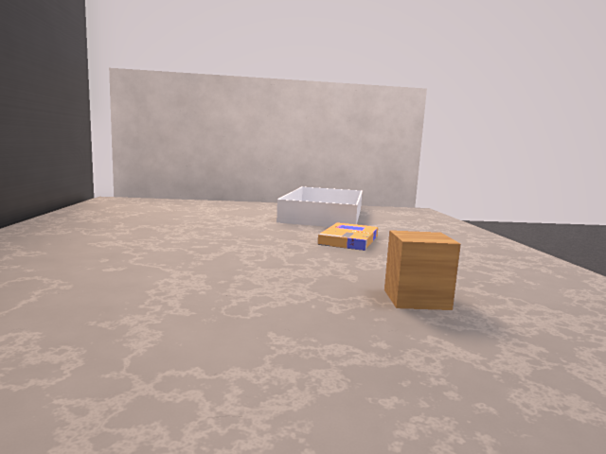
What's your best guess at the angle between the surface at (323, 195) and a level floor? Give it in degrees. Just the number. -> 90
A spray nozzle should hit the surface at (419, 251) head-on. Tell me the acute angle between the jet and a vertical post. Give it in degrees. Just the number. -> 90
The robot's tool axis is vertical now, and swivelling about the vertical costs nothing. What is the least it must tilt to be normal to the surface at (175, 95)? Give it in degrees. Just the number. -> 90
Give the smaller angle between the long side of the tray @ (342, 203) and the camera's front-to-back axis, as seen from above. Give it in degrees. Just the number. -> 9
